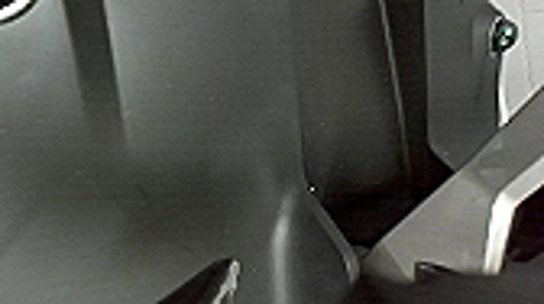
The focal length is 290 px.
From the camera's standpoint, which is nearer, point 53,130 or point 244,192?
point 53,130

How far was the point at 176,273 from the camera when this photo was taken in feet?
0.567

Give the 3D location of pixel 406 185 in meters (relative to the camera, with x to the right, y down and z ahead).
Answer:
(0.168, 0.031, 0.353)

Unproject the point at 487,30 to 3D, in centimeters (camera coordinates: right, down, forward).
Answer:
(30.5, -18.1, 40.1)

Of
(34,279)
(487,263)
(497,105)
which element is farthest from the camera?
(497,105)

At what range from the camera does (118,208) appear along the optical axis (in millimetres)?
153

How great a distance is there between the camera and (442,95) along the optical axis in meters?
0.348

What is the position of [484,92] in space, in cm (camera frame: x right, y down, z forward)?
(30.5, -9.7, 40.7)

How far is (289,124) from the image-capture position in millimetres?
218

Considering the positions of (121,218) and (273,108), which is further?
(273,108)

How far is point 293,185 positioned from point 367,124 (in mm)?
143

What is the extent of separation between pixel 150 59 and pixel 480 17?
1.455ft

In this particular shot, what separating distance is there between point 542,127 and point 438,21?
239 millimetres

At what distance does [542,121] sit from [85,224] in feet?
0.802

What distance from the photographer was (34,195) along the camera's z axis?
0.433 feet

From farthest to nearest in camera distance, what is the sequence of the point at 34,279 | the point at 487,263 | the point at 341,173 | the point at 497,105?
the point at 497,105
the point at 341,173
the point at 487,263
the point at 34,279

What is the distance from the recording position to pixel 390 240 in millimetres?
197

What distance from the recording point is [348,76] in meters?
0.299

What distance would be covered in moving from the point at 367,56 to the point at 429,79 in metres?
0.081

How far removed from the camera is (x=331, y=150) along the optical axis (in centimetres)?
28.6

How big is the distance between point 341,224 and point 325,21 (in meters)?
0.201

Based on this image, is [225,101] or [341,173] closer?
[225,101]

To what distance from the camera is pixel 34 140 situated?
13.1cm
